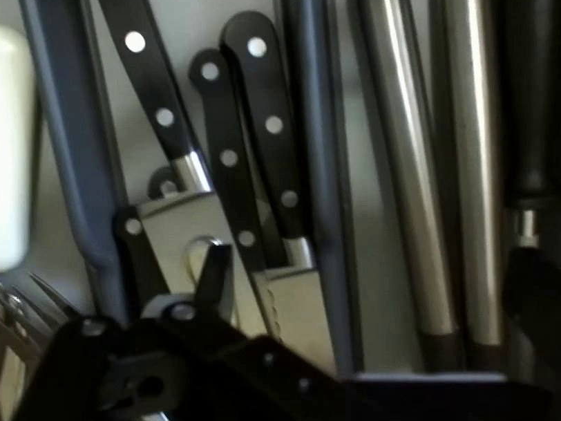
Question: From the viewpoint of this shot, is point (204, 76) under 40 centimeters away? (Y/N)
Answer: Y

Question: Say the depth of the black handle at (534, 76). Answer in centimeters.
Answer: 20.6 centimeters

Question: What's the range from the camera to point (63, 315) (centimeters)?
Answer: 25.4 centimeters

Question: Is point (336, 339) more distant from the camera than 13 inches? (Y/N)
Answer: N

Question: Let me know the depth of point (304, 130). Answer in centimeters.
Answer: 21.0 centimeters

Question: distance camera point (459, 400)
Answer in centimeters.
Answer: 9.1 centimeters

